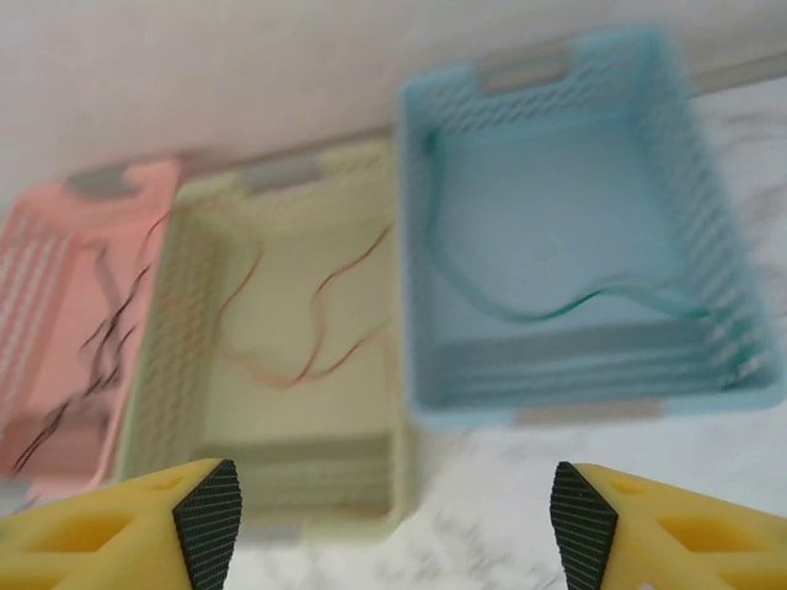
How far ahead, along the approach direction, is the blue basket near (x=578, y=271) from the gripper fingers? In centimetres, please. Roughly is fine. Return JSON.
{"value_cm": 29}
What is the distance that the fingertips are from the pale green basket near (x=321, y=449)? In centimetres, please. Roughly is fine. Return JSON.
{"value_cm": 31}
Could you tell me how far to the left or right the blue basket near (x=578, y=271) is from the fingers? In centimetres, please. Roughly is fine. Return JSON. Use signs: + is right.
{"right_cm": 15}
